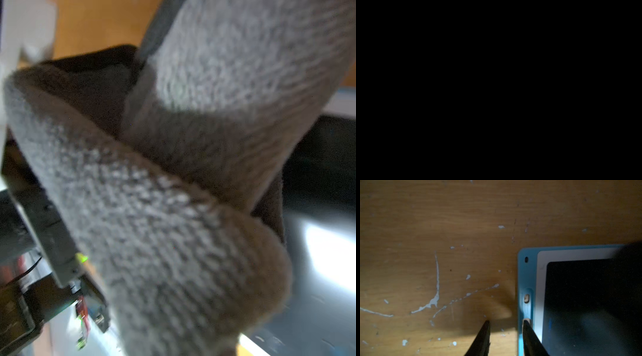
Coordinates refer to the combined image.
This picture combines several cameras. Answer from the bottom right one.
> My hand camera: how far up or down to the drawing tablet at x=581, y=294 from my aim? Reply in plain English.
Offset is 2.5 cm up.
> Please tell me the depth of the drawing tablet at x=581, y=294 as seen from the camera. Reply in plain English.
Approximately 9.4 cm.
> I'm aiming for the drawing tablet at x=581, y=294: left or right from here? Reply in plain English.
It's right for the drawing tablet at x=581, y=294.
